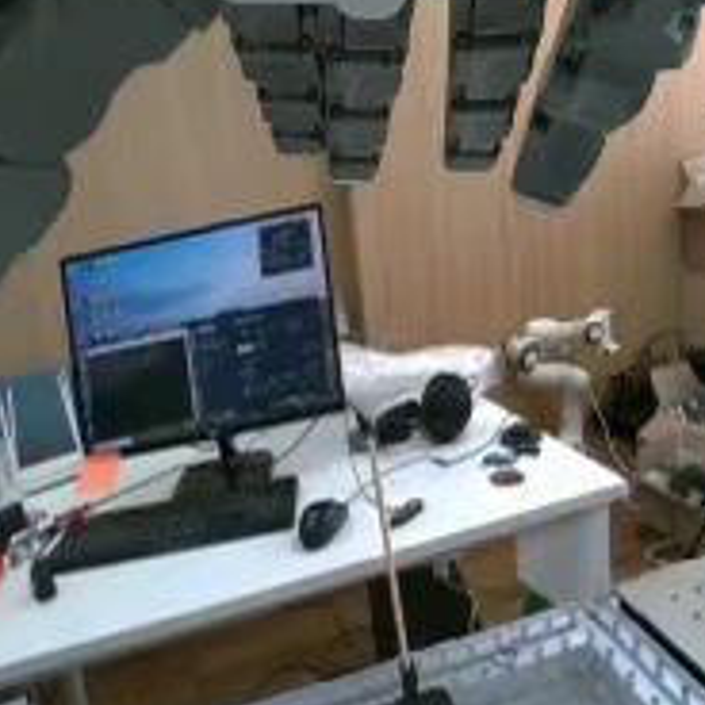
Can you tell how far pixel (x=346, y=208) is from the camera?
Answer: 279.3 cm
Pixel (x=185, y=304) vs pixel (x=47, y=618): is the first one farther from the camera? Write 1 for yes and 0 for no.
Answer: 1
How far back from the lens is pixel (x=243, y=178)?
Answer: 276.2 cm
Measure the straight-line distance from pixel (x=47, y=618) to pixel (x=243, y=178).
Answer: 224.9 cm
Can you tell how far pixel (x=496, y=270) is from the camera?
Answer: 283.3 cm
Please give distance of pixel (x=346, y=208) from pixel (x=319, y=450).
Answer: 178.0 cm
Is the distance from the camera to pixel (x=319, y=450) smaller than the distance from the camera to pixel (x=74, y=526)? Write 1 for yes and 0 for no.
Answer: 0
